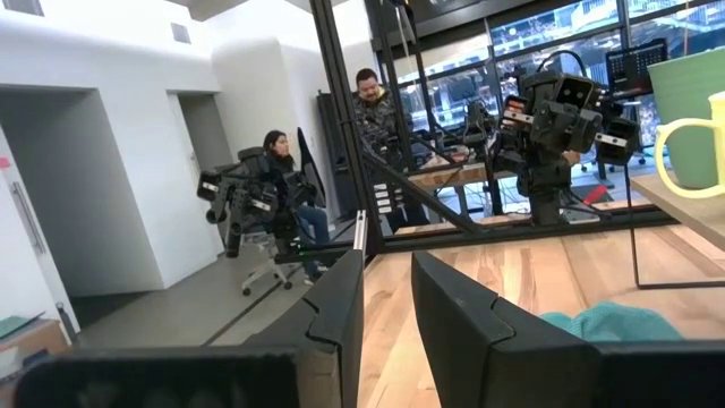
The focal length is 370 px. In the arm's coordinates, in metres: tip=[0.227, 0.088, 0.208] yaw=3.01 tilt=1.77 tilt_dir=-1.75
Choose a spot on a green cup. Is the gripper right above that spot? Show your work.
Green cup: at (688, 78)
Going straight down, the gripper lands: below the image
Gap right in the image ≈ 0.280 m
Gap up in the image ≈ 0.219 m
Image right, in the arm's axes = (cos(yaw), sin(yaw)) = (cos(3.01), sin(3.01)) = (-0.991, 0.131)
Image up, in the arm's axes = (-sin(yaw), cos(yaw)) = (-0.131, -0.991)
Move = gap right × image right + gap up × image up = 0.280 × (-0.991, 0.131) + 0.219 × (-0.131, -0.991) = (-0.306, -0.180) m
Target = tip + move = (0.227, 0.088) + (-0.306, -0.180) = (-0.079, -0.092) m
Length of the move = √((-0.306)² + (-0.180)²) = 0.355 m
Lined up (within 0.02 m)? 0.355 ≥ 0.02, so no
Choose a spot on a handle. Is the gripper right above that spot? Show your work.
Handle: at (665, 130)
Going straight down, the gripper lands: below the image
Gap right in the image ≈ 0.217 m
Gap up in the image ≈ 0.168 m
Image right, in the arm's axes = (cos(yaw), sin(yaw)) = (cos(3.01), sin(3.01)) = (-0.991, 0.131)
Image up, in the arm's axes = (-sin(yaw), cos(yaw)) = (-0.131, -0.991)
Move = gap right × image right + gap up × image up = 0.217 × (-0.991, 0.131) + 0.168 × (-0.131, -0.991) = (-0.237, -0.138) m
Target = tip + move = (0.227, 0.088) + (-0.237, -0.138) = (-0.010, -0.050) m
Length of the move = √((-0.237)² + (-0.138)²) = 0.274 m
Lined up (within 0.02 m)? 0.274 ≥ 0.02, so no
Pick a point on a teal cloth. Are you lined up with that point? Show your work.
Teal cloth: at (613, 322)
Going straight down, the gripper lands: below the image
Gap right in the image ≈ 0.174 m
Gap up in the image ≈ 0.186 m
Image right, in the arm's axes = (cos(yaw), sin(yaw)) = (cos(3.01), sin(3.01)) = (-0.991, 0.131)
Image up, in the arm's axes = (-sin(yaw), cos(yaw)) = (-0.131, -0.991)
Move = gap right × image right + gap up × image up = 0.174 × (-0.991, 0.131) + 0.186 × (-0.131, -0.991) = (-0.197, -0.162) m
Target = tip + move = (0.227, 0.088) + (-0.197, -0.162) = (0.030, -0.074) m
Length of the move = √((-0.197)² + (-0.162)²) = 0.255 m
Lined up (within 0.02 m)? 0.255 ≥ 0.02, so no
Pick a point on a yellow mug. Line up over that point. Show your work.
Yellow mug: at (716, 124)
Going straight down, the gripper lands: below the image
Gap right in the image ≈ 0.241 m
Gap up in the image ≈ 0.155 m
Image right, in the arm's axes = (cos(yaw), sin(yaw)) = (cos(3.01), sin(3.01)) = (-0.991, 0.131)
Image up, in the arm's axes = (-sin(yaw), cos(yaw)) = (-0.131, -0.991)
Move = gap right × image right + gap up × image up = 0.241 × (-0.991, 0.131) + 0.155 × (-0.131, -0.991) = (-0.259, -0.122) m
Target = tip + move = (0.227, 0.088) + (-0.259, -0.122) = (-0.032, -0.034) m
Length of the move = √((-0.259)² + (-0.122)²) = 0.286 m
Lined up to begin with (within 0.02 m)? 0.286 ≥ 0.02, so no
